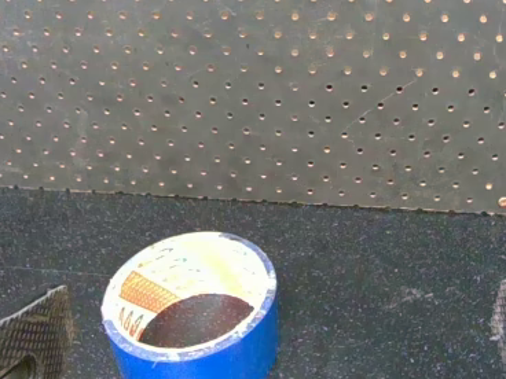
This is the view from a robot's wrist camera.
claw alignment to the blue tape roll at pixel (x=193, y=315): Left by 60mm / down by 150mm
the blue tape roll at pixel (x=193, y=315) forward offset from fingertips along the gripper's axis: 126mm
